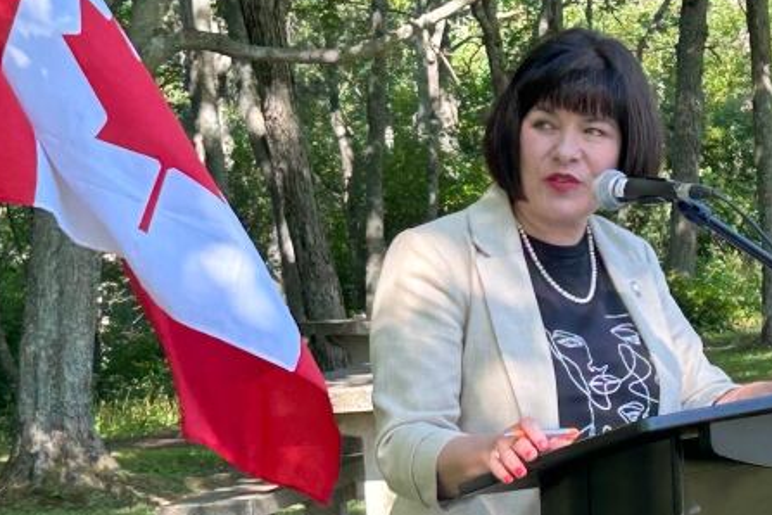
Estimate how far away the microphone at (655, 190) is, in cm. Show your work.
Opposite edges: (598, 202), (712, 190)
True size across the line of sight: about 17.9 cm
Apparent size = sqrt((712 - 598)^2 + (202 - 190)^2) = 115 px
Focal length: about 1990 px
Distance from the camera = focal length * true size / apparent size = 1990 * 17.9 / 115 = 309.7 cm
